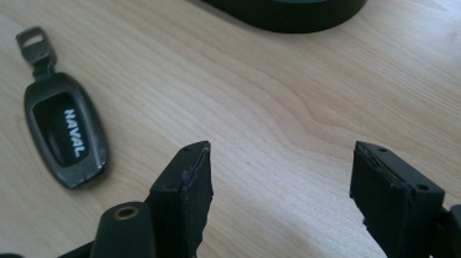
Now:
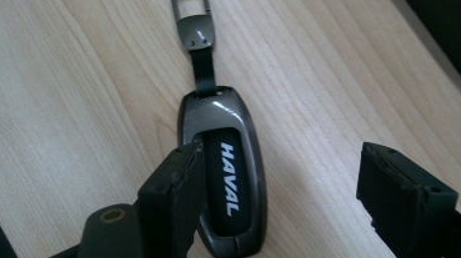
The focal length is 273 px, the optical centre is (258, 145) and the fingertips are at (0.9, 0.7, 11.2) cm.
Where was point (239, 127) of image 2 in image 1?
[70, 93]
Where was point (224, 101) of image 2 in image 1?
[56, 80]
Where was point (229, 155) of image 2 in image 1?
[71, 116]
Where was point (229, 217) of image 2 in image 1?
[77, 157]
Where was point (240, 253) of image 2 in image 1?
[86, 179]
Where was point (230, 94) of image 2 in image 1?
[62, 76]
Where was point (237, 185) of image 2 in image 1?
[80, 132]
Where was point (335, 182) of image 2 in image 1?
[166, 112]
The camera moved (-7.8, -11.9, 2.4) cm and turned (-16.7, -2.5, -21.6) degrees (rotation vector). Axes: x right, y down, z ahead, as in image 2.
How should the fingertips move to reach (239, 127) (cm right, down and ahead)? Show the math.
In image 1: (70, 93)
Lens distortion: small
Corrected for the turn = (70, 93) rotated by (16.7, 2.5, 21.6) degrees = (113, -67)
Parallax in y = -67 − 127 = -194 px
Pixels from centre = -67 − 145 = -212 px
Depth = (focal length × move down − pixels from centre × move ahead) / parallax = (273 × (-11.9) − (-212) × 2.4) / (-194) = (-3248.7 − (-508.8)) / (-194) = -2739.9 / (-194) = 14.1 cm
Right of the camera = (x − centre x) × depth / focal length = (239 − 258) × 14.1 / 273 = -1.0 cm
Down from the camera = (y − centre y) × depth / focal length = (127 − 145) × 14.1 / 273 = -0.9 cm
Offset = (right, down, depth) − fingertips = (-1.0, -0.9, 14.1) − (0.9, 0.7, 11.2) = (-1.9, -1.6, 2.9) cm
Would the fingertips close on that exact spot? no
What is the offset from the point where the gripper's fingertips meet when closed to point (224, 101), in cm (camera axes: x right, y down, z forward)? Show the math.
In image 1: (56, 80)
Lens distortion: small
Corrected for the turn = (56, 80) rotated by (16.7, 2.5, 21.6) degrees = (101, -90)
Parallax in y = -90 − 101 = -191 px
Pixels from centre = -90 − 145 = -235 px
Depth = (focal length × move down − pixels from centre × move ahead) / parallax = (273 × (-11.9) − (-235) × 2.4) / (-191) = (-3248.7 − (-564)) / (-191) = -2684.7 / (-191) = 14.1 cm
Right of the camera = (x − centre x) × depth / focal length = (224 − 258) × 14.1 / 273 = -1.8 cm
Down from the camera = (y − centre y) × depth / focal length = (101 − 145) × 14.1 / 273 = -2.3 cm
Offset = (right, down, depth) − fingertips = (-1.8, -2.3, 14.1) − (0.9, 0.7, 11.2) = (-2.7, -3.0, 2.9) cm
Would the fingertips close on that exact spot? no
